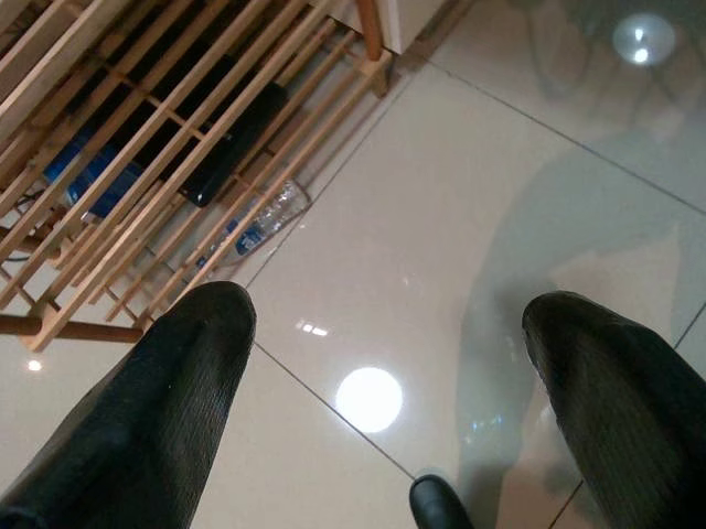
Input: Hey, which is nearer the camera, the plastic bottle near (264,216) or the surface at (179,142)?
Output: The surface at (179,142).
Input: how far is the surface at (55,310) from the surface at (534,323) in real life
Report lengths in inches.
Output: Roughly 20in.
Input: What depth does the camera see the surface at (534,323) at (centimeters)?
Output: Roughly 9cm.
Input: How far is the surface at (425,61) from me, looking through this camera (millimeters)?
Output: Roughly 735mm.
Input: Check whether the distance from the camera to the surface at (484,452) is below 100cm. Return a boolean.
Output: True
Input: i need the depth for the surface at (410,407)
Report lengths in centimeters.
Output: Roughly 66cm.
